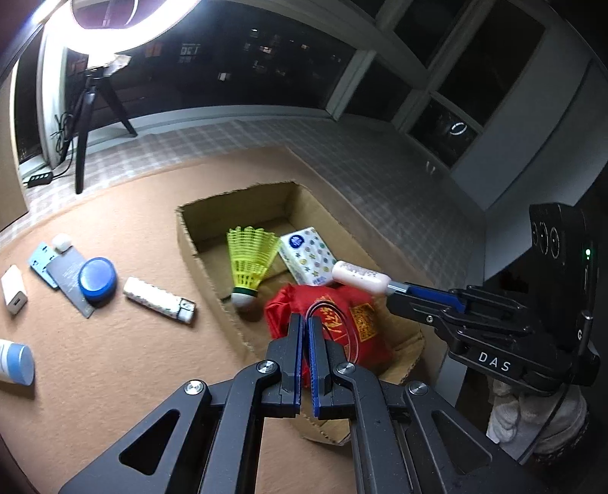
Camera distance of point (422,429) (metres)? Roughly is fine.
That's 0.05 metres.
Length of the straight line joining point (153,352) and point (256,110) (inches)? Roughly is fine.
Somewhere around 26 inches.
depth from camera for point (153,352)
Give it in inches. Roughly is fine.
Around 7 inches.
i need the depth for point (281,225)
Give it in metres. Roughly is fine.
I'd say 0.34 metres.
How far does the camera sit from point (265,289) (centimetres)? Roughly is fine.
About 27 centimetres.
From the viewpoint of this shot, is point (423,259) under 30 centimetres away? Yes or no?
no
